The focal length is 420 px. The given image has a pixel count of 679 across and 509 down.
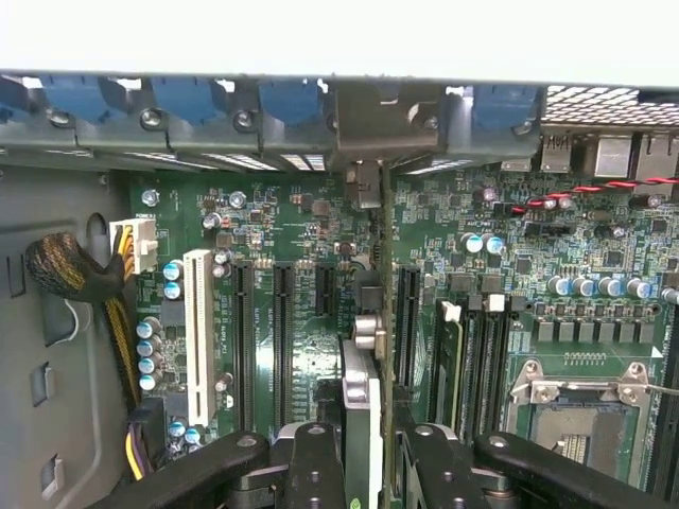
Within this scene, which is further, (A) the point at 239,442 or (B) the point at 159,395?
(B) the point at 159,395

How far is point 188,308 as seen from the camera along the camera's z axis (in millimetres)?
196

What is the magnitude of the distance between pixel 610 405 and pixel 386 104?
216mm

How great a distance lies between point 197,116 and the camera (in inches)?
3.28

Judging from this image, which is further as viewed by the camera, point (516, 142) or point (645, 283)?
point (645, 283)

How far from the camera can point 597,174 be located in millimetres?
175

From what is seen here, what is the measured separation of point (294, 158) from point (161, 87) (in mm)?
49

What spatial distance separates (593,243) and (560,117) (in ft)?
0.274

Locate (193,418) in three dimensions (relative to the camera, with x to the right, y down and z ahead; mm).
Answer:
(-71, 78, 204)

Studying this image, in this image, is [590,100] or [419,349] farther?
[419,349]

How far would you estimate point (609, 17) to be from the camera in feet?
0.166

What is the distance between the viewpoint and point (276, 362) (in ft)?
0.698

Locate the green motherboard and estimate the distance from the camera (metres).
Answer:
[298, 234], 0.205 metres

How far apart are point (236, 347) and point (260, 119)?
5.72 inches

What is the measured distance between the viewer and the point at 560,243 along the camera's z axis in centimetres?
20.7

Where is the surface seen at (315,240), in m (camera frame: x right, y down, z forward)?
(-0.011, -0.010, 0.205)

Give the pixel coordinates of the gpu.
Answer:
[363, 399]

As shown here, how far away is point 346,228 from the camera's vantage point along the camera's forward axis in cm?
20.4

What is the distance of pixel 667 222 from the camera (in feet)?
0.679
